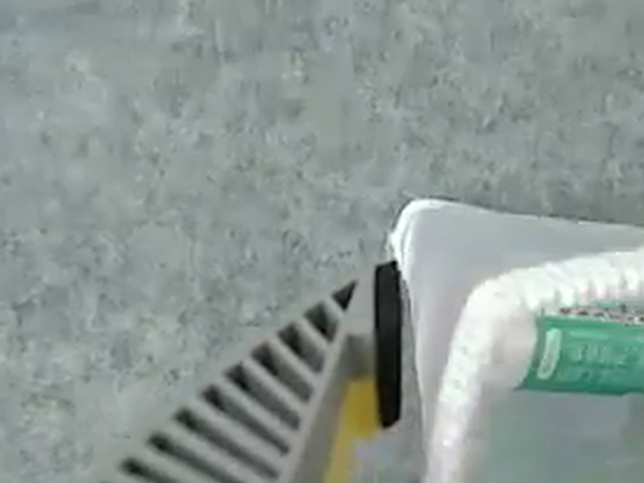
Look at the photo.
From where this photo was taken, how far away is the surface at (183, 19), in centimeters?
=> around 33.9 cm
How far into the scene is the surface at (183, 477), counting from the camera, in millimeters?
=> around 98 mm
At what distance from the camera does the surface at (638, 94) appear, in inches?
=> around 12.8 in
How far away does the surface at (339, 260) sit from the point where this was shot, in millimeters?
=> around 315 mm
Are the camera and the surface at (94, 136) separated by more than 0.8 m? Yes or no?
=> no
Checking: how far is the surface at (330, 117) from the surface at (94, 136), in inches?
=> around 2.8 in
